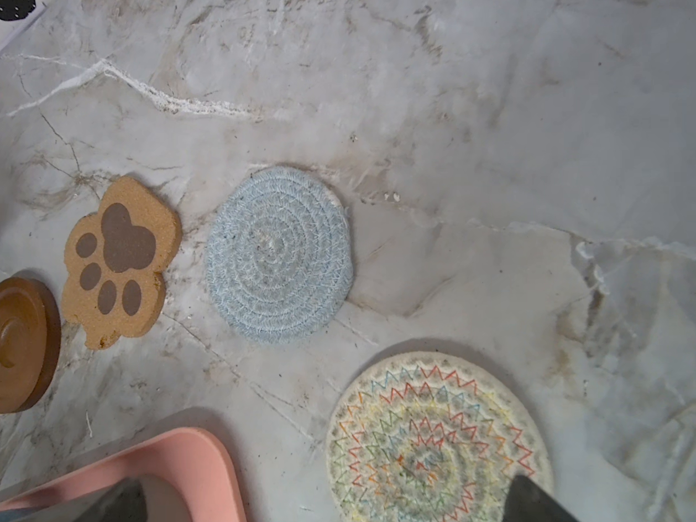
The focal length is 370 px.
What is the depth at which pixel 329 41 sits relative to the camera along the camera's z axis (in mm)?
251

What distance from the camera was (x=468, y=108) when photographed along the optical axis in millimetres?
213

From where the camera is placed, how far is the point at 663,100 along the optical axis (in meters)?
0.183

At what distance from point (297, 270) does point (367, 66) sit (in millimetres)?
125

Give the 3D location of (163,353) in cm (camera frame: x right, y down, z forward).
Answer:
(-13.1, 6.2, 25.4)

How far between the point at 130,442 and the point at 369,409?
183 millimetres

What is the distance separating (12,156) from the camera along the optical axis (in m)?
0.357

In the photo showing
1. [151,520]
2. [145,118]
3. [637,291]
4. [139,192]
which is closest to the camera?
[637,291]

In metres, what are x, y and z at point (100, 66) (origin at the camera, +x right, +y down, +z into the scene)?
(-0.222, -0.161, 0.330)

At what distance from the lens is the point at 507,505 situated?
0.313 ft

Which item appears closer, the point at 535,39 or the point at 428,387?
the point at 428,387

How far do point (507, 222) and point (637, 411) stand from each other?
0.310 feet

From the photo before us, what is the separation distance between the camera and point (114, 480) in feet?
0.804

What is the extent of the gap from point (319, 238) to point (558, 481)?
0.164 metres

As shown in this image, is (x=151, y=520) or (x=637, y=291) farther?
(x=151, y=520)

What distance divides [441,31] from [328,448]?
22.8cm

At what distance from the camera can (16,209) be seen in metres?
0.341

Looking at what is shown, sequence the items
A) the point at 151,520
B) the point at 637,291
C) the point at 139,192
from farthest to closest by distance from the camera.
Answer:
the point at 139,192 → the point at 151,520 → the point at 637,291

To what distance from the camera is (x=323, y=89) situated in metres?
0.247

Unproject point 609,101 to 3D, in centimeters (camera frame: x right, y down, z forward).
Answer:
(12.3, -7.0, 19.0)

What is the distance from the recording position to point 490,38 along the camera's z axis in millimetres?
215

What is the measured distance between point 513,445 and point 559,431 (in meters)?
0.022

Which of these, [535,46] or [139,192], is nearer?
[535,46]
